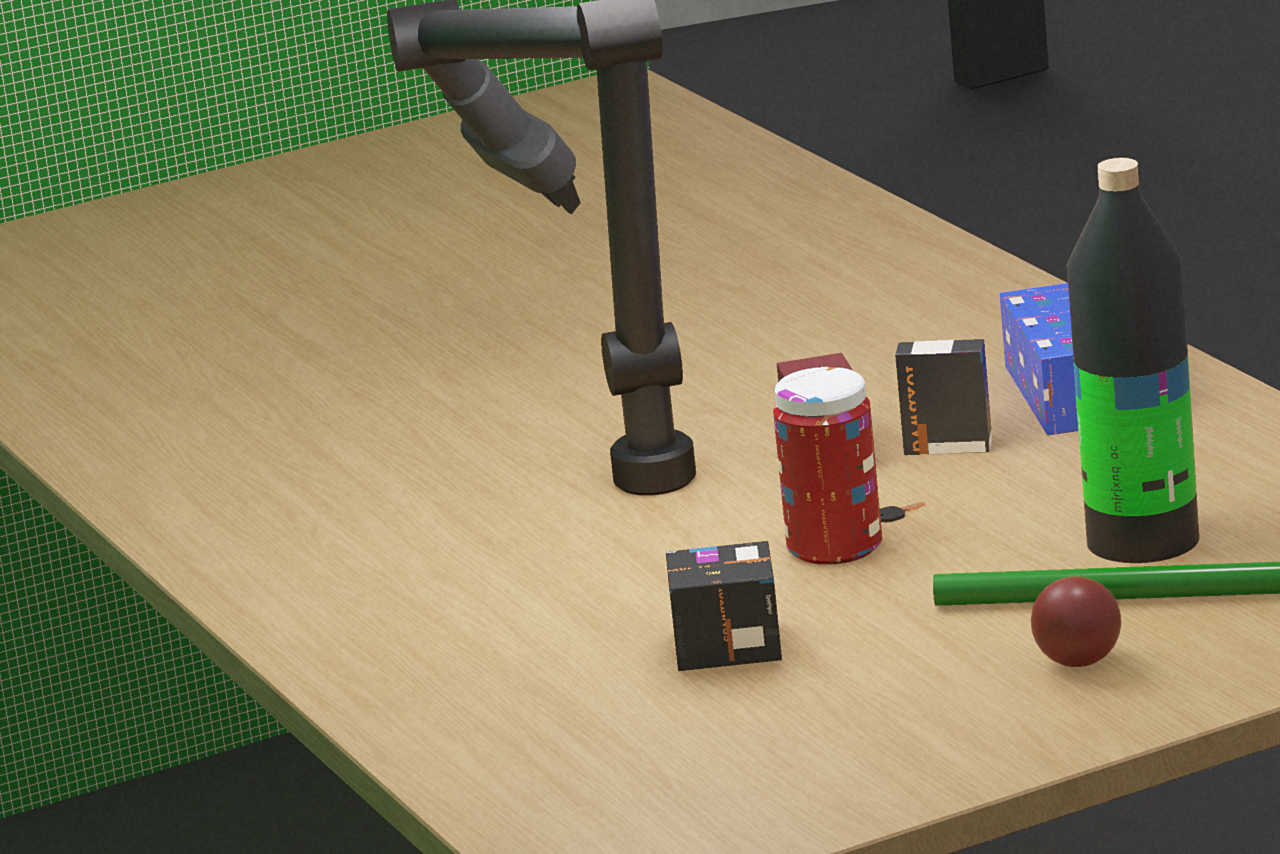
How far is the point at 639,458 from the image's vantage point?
382.4cm

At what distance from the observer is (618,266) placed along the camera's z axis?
3.757 meters

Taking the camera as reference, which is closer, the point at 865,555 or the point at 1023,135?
the point at 865,555

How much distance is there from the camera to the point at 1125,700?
11.118 ft

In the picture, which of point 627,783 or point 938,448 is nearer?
point 627,783

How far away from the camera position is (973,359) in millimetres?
3818

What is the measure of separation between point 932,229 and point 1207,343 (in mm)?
1453

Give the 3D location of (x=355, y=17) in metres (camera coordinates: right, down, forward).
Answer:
(-0.290, -0.418, 4.767)

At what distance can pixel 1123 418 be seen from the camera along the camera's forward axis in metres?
3.567

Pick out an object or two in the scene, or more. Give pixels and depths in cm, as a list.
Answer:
- jar (827,466): 363.1 cm

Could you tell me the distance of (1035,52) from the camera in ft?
22.296

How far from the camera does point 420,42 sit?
12.683ft

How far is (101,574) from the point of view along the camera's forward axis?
482.4 cm

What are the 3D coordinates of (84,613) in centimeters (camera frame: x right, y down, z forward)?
(-57.4, 19.3, 482.9)

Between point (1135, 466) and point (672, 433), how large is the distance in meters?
0.439

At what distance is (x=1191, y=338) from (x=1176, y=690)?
2.412 m

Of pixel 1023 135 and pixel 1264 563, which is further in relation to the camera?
pixel 1023 135

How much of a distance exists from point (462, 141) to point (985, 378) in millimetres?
1056
